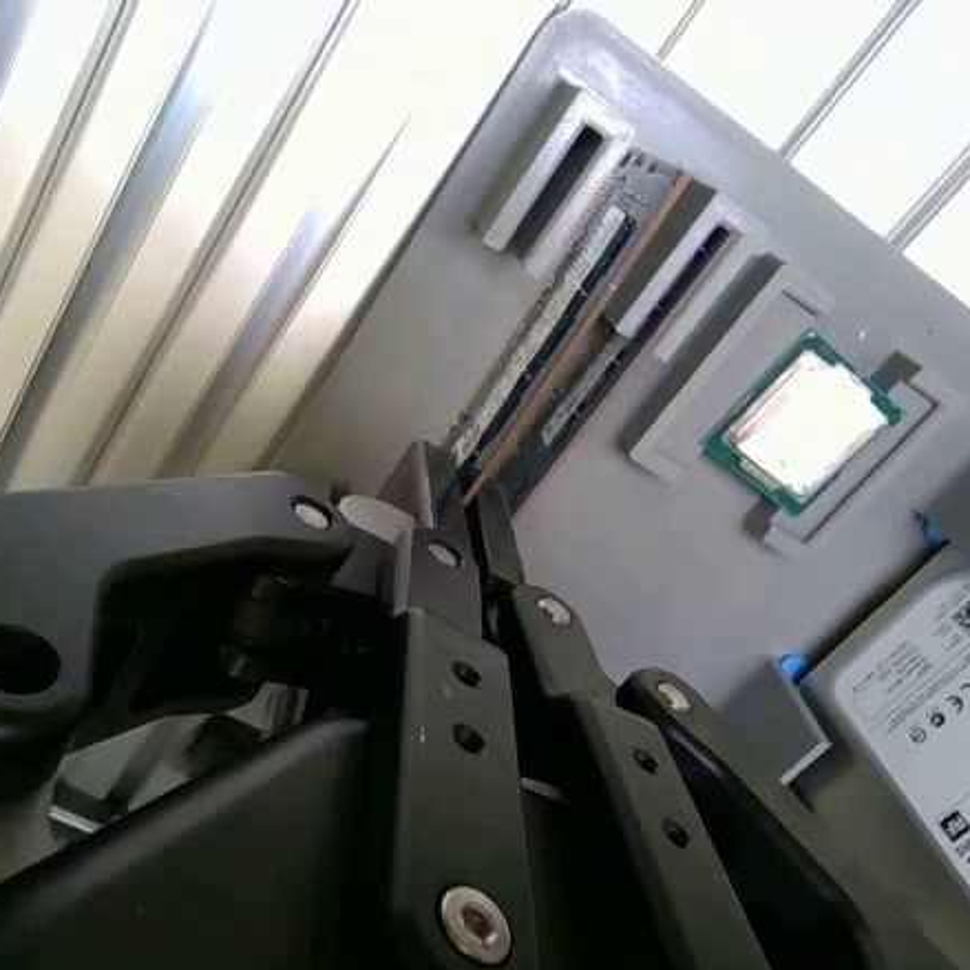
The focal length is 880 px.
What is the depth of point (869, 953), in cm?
8.4
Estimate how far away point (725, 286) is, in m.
0.191
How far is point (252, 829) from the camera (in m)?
0.069
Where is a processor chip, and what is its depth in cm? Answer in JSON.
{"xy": [800, 425], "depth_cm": 22.0}
